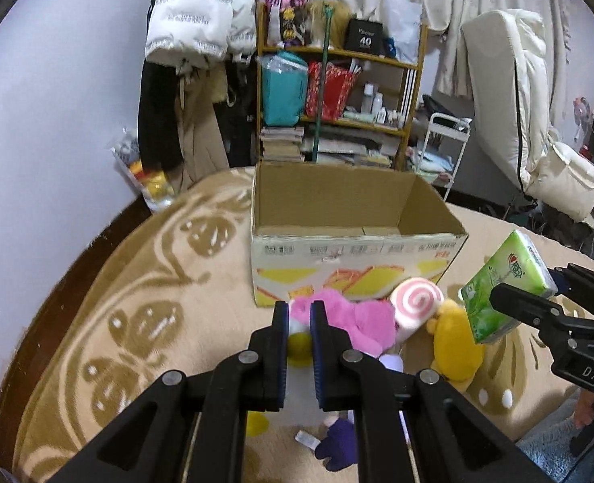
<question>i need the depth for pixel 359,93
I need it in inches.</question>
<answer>39.7 in</answer>
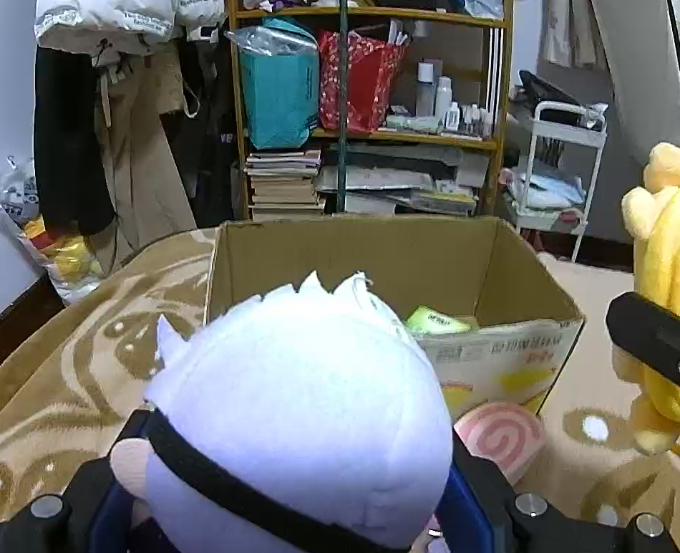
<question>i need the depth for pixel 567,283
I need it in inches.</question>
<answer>20.6 in</answer>
